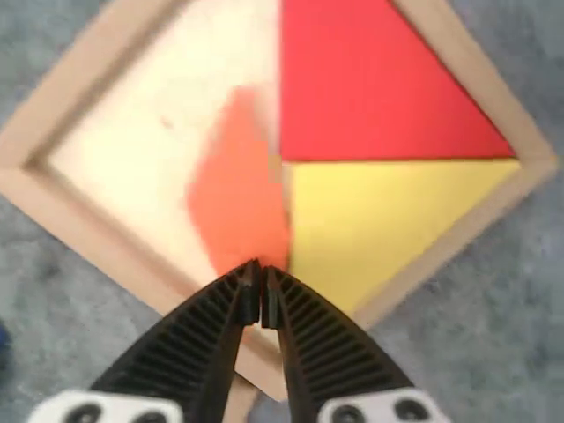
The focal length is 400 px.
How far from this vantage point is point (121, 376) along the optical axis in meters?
0.080

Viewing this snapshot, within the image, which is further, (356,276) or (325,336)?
(356,276)

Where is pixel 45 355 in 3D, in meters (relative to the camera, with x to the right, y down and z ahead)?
(-0.077, 0.049, 0.132)

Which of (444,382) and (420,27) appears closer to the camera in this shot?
(420,27)

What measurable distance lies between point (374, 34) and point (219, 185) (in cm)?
5.9

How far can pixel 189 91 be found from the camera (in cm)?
11.0

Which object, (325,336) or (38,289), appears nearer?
(325,336)

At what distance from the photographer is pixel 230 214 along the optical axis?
4.76 inches

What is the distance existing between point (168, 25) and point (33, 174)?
54mm

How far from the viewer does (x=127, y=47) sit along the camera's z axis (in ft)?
0.344

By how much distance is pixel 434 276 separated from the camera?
0.448ft

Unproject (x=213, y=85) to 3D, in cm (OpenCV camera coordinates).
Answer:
(-1.8, -3.3, 11.0)

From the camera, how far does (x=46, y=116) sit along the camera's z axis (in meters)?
0.107

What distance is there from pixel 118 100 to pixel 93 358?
85 millimetres

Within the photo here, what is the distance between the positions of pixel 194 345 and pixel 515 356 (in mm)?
124

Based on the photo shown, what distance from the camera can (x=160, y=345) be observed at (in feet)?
0.289

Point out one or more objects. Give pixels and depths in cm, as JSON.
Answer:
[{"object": "tray", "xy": [88, 79], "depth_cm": 10.6}, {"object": "red triangle", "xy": [380, 89], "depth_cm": 10.9}, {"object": "yellow triangle", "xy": [387, 224], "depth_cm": 12.1}]

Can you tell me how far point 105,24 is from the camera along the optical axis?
0.327 ft
